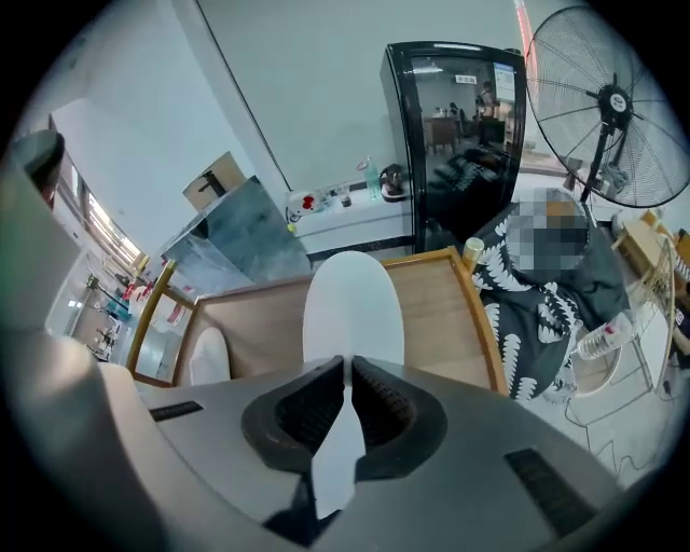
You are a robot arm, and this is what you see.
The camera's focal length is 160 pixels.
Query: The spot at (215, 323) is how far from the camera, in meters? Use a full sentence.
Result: In camera coordinates, the spot at (215, 323) has a depth of 0.321 m.
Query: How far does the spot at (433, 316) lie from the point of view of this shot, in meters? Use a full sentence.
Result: From the viewpoint of this photo, the spot at (433, 316) is 0.192 m away.
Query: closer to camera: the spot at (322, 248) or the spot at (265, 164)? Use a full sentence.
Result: Checking the spot at (322, 248) against the spot at (265, 164), the one with less depth is the spot at (265, 164).
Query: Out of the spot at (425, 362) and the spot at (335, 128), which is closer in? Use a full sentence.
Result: From the camera's viewpoint, the closer of the spot at (425, 362) and the spot at (335, 128) is the spot at (425, 362).
